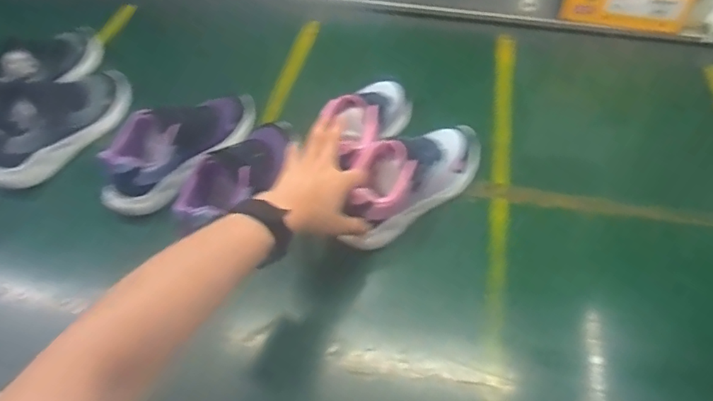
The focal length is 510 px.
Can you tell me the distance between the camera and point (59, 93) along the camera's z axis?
2.423 feet

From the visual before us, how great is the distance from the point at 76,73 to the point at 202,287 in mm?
598

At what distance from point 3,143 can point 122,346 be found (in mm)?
483

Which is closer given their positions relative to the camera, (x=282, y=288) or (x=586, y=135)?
(x=282, y=288)

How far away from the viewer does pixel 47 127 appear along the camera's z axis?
0.70 metres

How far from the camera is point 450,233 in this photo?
25.14 inches

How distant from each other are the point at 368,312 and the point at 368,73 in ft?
1.28

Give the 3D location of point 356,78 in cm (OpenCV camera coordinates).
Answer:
(0.2, -19.6, 82.1)

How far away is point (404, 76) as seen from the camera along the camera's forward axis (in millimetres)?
830

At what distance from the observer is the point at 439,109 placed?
84.2 cm

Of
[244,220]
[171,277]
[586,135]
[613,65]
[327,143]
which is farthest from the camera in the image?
[586,135]

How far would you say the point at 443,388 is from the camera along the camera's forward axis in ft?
1.75

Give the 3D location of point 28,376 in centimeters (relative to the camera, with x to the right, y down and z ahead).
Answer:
(-18.6, 10.0, 31.4)

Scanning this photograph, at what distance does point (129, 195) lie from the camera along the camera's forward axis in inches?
25.90

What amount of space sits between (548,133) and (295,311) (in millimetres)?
692

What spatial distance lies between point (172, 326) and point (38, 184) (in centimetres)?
49.6

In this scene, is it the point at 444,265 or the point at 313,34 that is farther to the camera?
the point at 313,34

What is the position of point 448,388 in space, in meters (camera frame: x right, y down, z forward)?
(0.096, 0.195, 0.531)

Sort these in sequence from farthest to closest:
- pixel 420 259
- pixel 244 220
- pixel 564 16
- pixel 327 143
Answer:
1. pixel 564 16
2. pixel 420 259
3. pixel 327 143
4. pixel 244 220

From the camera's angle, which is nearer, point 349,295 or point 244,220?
point 244,220

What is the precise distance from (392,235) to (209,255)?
0.28 metres

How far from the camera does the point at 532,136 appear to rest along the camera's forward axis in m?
1.06

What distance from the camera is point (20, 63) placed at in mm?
770
